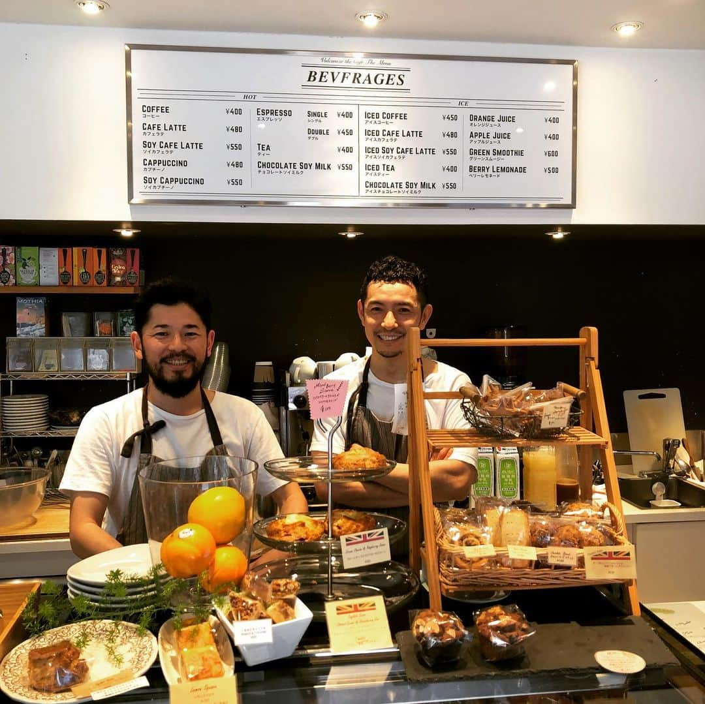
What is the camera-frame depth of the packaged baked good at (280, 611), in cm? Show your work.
Edge pixels: (265, 611), (295, 611)
Actual span parallel to the image plane ≈ 5.0 cm
Span in pixels = 295 - 265 = 30 px
Focal length ≈ 660 px
Depth = focal length · actual span / span in pixels = 660 · 5.0 / 30 = 110.0 cm
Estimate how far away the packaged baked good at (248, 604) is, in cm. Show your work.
Edge pixels: (229, 606), (265, 606)
Actual span parallel to the image plane ≈ 6.1 cm
Span in pixels = 265 - 229 = 36 px
Depth = focal length · actual span / span in pixels = 660 · 6.1 / 36 = 111.8 cm
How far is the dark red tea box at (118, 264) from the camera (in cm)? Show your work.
Edge pixels: (117, 247), (117, 286)
Actual span parallel to the image plane ≈ 17.4 cm
Span in pixels = 286 - 247 = 39 px
Depth = focal length · actual span / span in pixels = 660 · 17.4 / 39 = 294.5 cm
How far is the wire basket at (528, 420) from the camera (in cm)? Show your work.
Edge pixels: (463, 415), (579, 412)
Actual span parallel to the image plane ≈ 24.2 cm
Span in pixels = √((579 - 463)² + (415 - 412)²) = 116 px
Depth = focal length · actual span / span in pixels = 660 · 24.2 / 116 = 137.7 cm
